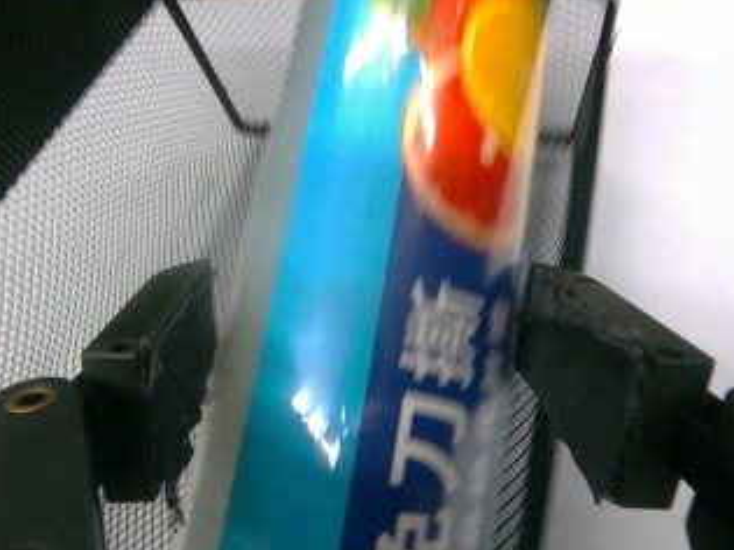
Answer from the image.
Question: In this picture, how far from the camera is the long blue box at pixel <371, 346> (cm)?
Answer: About 6.8 cm

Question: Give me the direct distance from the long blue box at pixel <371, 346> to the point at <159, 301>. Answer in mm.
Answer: About 36 mm

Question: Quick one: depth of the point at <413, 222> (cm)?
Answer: About 7.1 cm

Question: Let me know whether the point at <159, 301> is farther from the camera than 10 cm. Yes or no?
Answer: No

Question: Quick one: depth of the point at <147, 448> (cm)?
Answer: About 6.7 cm

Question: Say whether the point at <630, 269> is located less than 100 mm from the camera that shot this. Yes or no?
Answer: No

